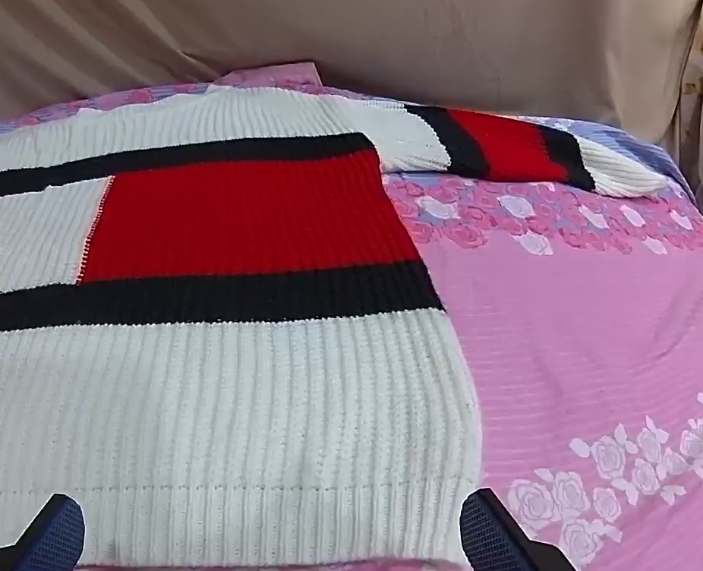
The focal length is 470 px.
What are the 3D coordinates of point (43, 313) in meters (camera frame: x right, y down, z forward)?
(-0.169, 0.010, 0.220)

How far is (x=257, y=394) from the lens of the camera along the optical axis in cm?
20.2

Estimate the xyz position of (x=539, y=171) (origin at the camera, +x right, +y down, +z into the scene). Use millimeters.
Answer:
(205, -128, 472)

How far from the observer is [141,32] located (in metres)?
0.488

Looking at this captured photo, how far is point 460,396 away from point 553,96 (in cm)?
58.8

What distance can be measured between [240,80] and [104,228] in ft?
1.219

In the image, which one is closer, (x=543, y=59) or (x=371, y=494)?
(x=371, y=494)

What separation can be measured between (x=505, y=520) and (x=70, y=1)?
64.1 cm

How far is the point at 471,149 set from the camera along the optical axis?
46.3 centimetres

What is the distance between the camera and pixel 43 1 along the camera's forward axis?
0.410 metres

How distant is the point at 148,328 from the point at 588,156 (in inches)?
20.37

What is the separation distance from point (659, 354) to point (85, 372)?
0.369m

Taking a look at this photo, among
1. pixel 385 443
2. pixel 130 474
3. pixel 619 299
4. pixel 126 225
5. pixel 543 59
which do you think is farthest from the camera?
pixel 543 59

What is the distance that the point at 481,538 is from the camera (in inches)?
3.82

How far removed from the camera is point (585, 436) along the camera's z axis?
0.730 feet

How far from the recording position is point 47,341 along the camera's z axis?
0.672ft

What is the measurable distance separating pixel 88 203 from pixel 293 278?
18.0 cm

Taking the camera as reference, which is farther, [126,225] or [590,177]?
[590,177]

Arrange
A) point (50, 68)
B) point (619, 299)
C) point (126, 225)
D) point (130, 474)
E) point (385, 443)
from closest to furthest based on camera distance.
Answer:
point (130, 474), point (385, 443), point (126, 225), point (619, 299), point (50, 68)

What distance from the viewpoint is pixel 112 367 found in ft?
0.661

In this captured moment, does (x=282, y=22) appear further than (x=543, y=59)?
No

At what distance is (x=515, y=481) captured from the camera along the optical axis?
7.73 inches

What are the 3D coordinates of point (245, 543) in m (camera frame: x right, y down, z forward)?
(-0.037, 0.094, 0.150)
